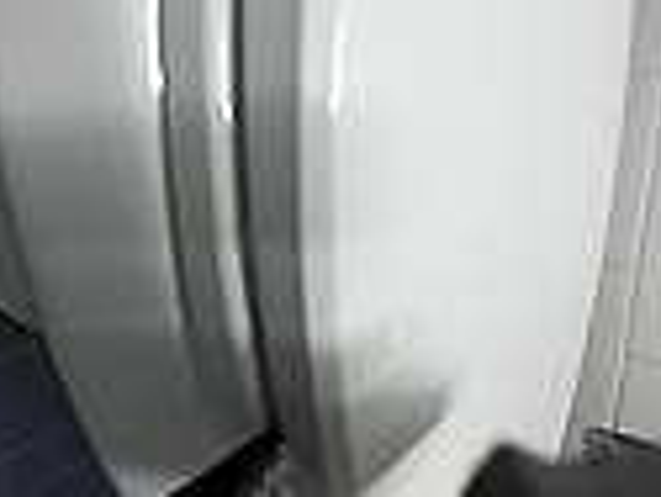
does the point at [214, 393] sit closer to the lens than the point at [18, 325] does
yes
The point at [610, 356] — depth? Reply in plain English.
Looks like 15.7 inches.
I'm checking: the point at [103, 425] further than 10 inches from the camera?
no
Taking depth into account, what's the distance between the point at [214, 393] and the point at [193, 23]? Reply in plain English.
Roughly 3.4 inches in a straight line.
